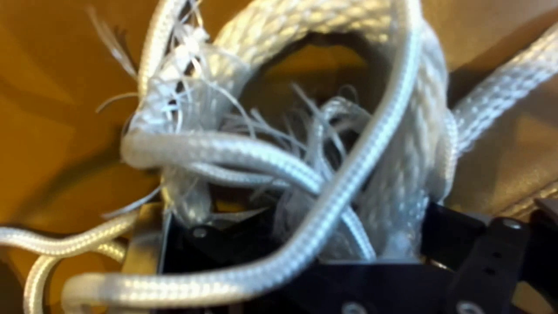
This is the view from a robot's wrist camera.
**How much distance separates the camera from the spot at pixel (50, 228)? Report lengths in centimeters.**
about 13.3 centimeters

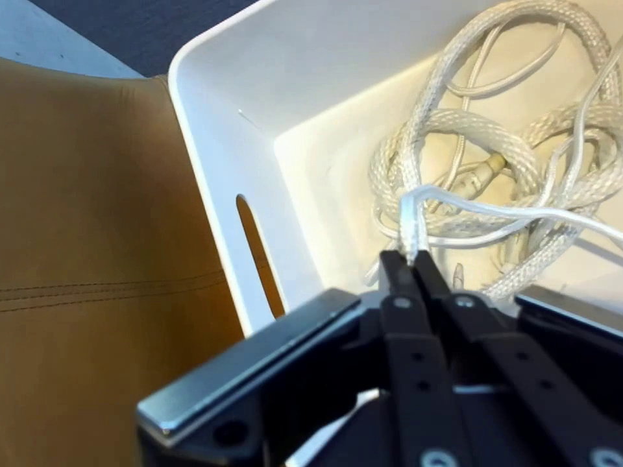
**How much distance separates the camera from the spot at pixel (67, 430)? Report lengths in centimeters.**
about 24.9 centimeters

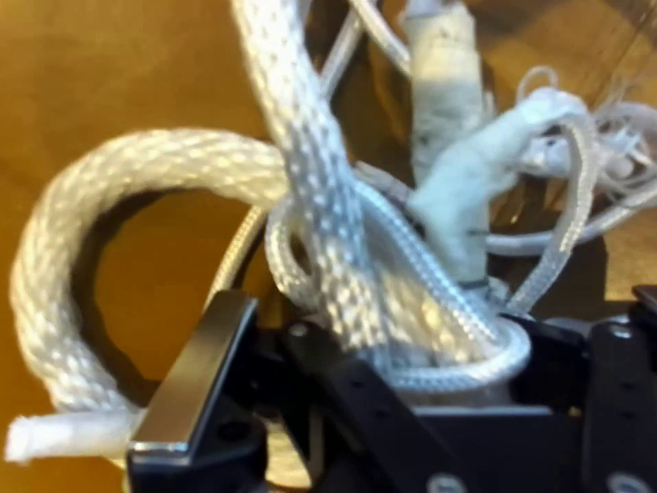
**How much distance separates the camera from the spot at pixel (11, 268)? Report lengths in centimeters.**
about 17.5 centimeters

